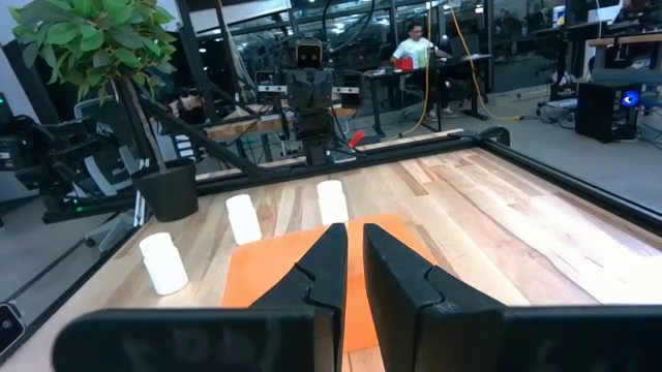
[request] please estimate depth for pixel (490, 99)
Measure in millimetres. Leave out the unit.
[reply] 4225
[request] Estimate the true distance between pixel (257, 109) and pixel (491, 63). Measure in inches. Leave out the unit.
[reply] 122.1
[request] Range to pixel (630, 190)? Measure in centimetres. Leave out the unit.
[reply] 203.1
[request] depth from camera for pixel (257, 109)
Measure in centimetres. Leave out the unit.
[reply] 198.2
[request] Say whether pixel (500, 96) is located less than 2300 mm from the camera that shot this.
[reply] no
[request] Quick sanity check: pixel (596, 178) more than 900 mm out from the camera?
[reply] yes
